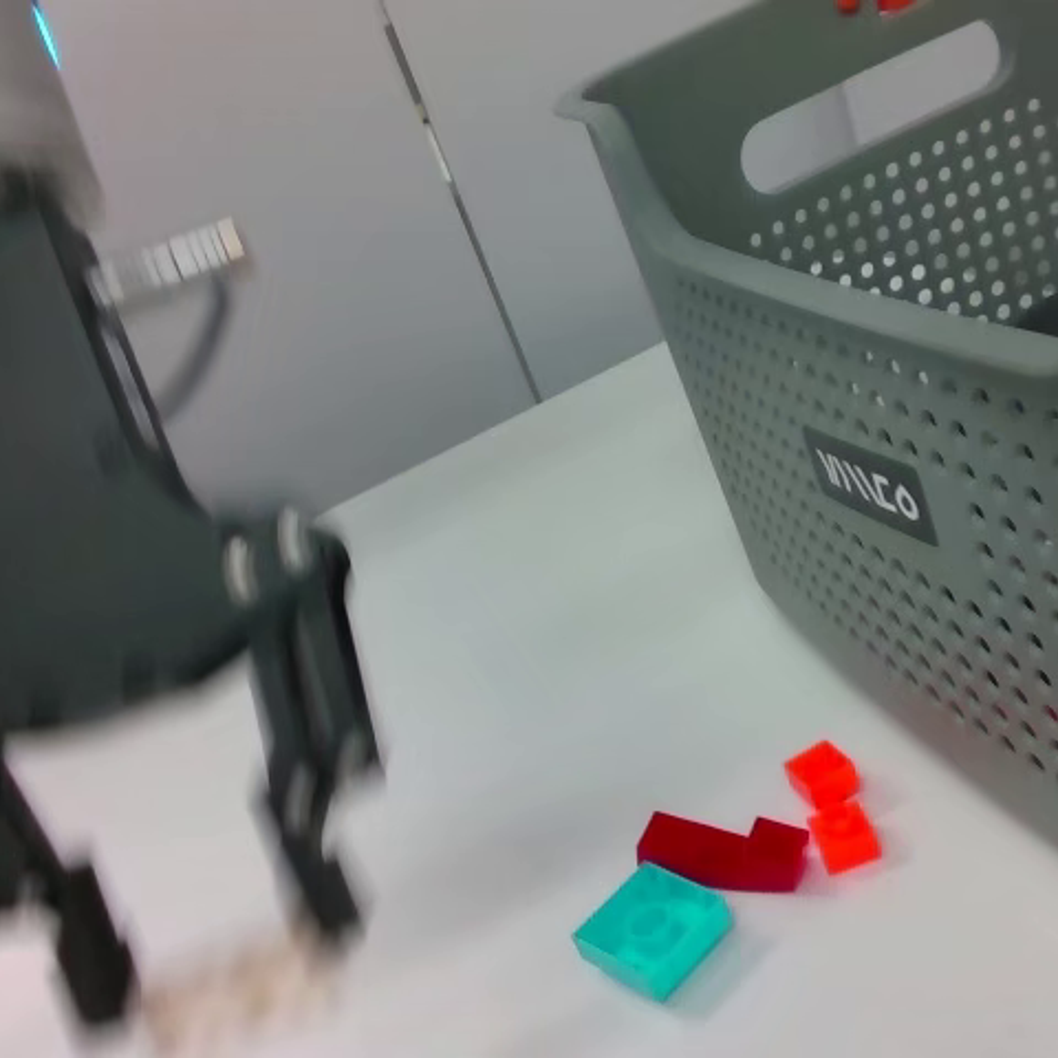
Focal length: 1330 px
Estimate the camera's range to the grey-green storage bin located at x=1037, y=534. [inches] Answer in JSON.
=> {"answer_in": 10.8}
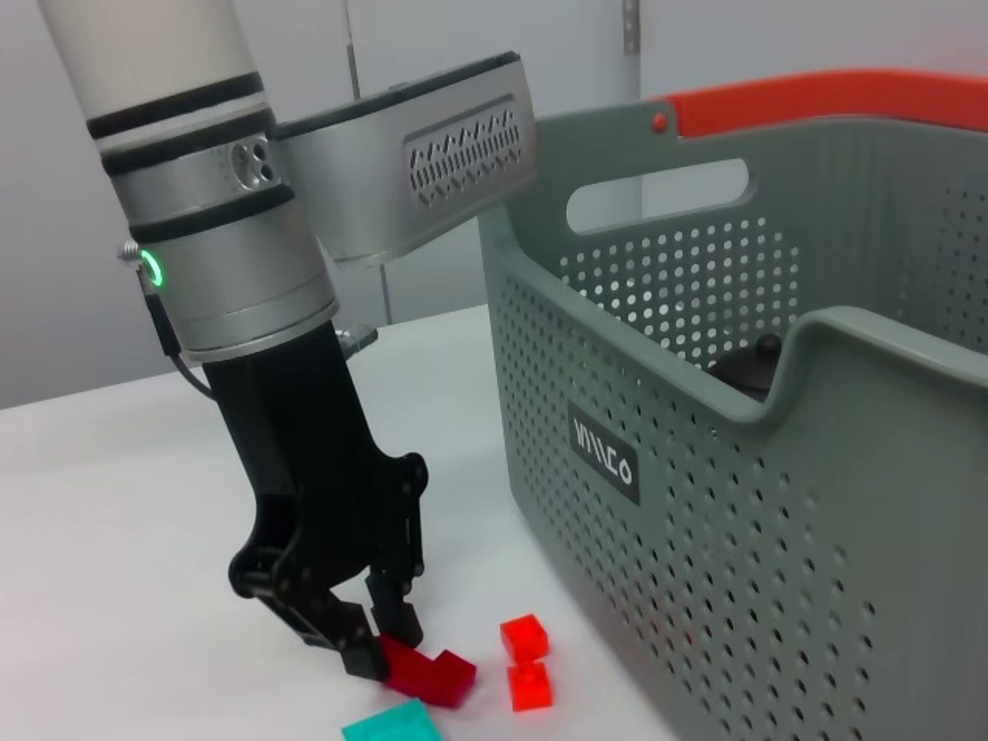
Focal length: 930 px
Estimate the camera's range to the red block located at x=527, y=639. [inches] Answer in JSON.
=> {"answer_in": 15.4}
